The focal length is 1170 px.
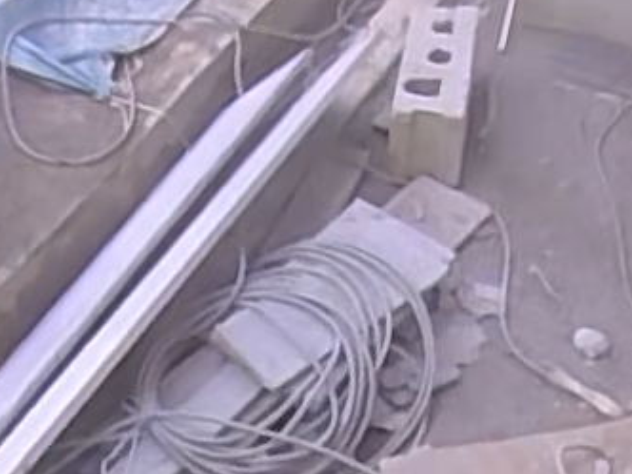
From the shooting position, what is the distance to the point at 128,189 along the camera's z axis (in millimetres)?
2334

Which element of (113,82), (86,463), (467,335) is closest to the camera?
(86,463)

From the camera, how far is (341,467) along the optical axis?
1.75 meters

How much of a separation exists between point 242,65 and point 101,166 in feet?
1.33

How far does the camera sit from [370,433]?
6.013ft

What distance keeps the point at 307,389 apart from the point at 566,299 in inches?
20.93

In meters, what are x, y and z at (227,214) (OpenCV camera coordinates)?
(-0.163, -0.042, 2.152)

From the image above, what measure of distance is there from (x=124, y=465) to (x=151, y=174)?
2.639 ft

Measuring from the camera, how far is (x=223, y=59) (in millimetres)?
2572

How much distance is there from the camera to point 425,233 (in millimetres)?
2145

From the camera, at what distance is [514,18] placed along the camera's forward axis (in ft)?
7.95

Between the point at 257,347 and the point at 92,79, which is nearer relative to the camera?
the point at 257,347

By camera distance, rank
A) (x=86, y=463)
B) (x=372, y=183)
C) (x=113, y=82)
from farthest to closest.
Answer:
1. (x=113, y=82)
2. (x=372, y=183)
3. (x=86, y=463)

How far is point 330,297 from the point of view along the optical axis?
190.5 centimetres

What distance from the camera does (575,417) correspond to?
6.135ft

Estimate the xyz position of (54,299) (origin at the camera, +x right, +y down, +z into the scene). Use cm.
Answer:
(-48.0, 11.5, 213.5)

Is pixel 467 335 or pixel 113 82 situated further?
pixel 113 82

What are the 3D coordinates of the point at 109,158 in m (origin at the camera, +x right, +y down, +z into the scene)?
(-0.430, -0.163, 2.427)

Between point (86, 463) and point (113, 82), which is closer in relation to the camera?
point (86, 463)

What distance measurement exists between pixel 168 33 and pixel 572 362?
3.959 ft

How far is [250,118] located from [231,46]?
0.25 metres

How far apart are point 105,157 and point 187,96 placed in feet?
0.78

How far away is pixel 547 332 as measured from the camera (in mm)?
1972
